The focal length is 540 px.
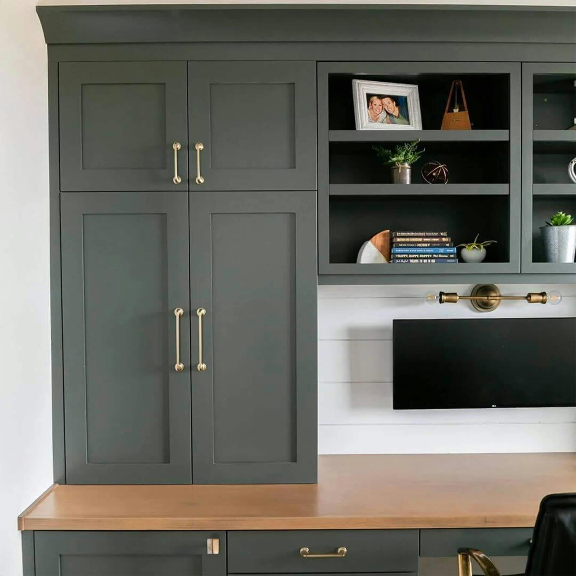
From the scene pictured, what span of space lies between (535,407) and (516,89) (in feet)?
4.25

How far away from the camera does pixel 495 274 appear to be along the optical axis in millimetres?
1991

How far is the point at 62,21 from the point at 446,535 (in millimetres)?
2153

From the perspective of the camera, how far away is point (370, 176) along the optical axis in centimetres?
228

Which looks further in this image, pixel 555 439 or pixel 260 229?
pixel 555 439

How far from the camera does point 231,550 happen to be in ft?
5.64

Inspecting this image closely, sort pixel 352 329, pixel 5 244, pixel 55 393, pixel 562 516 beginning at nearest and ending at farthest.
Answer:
pixel 562 516
pixel 5 244
pixel 55 393
pixel 352 329

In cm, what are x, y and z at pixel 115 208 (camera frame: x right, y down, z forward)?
(-62, -29, 192)

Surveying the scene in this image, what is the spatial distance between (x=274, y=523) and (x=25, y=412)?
0.89m

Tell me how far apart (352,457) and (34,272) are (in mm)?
1450

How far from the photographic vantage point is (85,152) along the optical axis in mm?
1932

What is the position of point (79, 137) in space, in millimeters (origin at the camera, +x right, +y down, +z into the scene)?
(-749, -541, 1926)

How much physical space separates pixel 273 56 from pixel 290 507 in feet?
5.13

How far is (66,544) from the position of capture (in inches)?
67.5

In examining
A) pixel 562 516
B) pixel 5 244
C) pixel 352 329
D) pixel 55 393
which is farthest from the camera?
pixel 352 329

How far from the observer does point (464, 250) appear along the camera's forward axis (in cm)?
209

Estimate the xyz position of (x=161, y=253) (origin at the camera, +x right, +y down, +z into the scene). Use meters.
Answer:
(-0.46, -0.13, 1.95)

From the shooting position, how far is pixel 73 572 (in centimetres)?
174

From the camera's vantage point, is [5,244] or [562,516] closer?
[562,516]

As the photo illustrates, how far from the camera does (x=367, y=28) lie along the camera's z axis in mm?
1902

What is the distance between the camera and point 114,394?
6.41ft

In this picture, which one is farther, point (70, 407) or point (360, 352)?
point (360, 352)

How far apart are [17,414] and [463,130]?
184 cm
